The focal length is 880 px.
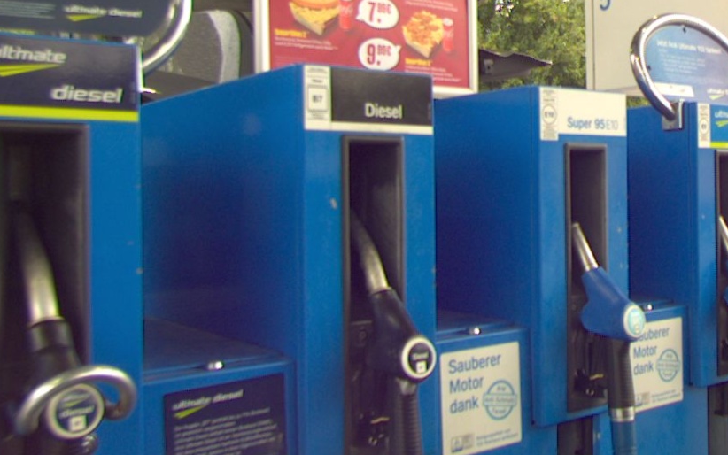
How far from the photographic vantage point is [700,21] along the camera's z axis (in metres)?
1.74

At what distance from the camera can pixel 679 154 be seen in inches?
63.3

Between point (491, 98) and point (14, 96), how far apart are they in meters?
0.90

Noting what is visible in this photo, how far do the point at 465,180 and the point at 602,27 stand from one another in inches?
33.7

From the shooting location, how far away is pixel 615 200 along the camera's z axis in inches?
75.2

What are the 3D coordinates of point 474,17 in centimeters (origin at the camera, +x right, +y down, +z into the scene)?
(22, -39, 169)

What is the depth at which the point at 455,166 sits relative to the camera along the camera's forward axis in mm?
1565

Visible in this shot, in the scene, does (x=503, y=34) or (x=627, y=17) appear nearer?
(x=503, y=34)

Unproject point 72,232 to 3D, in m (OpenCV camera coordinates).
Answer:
(-0.44, 0.01, 1.49)

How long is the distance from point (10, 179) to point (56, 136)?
0.28 m

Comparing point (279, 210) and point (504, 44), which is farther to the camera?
point (279, 210)

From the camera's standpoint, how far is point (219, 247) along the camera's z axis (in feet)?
8.25

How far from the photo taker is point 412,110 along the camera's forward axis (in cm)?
129

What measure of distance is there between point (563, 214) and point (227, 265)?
3.49 feet

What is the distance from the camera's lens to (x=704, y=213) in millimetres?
2105

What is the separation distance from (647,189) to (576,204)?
0.22 metres

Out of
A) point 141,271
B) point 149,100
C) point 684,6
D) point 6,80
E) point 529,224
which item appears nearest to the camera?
point 149,100

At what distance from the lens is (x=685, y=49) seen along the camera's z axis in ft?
5.55

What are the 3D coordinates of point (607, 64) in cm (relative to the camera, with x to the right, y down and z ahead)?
(44, -29, 155)

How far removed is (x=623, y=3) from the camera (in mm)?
2070

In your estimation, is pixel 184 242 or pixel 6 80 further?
pixel 184 242

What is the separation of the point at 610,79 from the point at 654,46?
0.19 metres

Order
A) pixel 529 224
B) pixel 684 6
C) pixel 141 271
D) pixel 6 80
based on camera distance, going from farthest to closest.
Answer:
pixel 141 271
pixel 529 224
pixel 684 6
pixel 6 80
